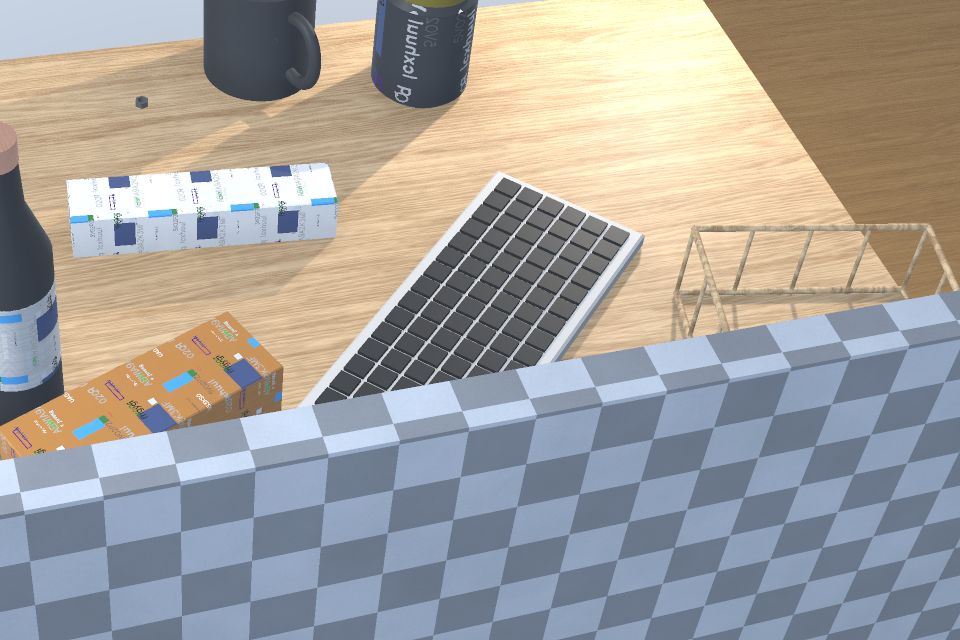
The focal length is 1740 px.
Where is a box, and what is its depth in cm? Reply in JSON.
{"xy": [201, 209], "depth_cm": 127.7}
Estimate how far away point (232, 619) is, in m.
0.577
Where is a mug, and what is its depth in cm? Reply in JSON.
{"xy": [261, 47], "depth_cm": 138.9}
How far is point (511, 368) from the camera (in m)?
1.231
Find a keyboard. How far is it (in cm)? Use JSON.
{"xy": [488, 295], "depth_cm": 127.9}
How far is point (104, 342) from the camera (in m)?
1.226
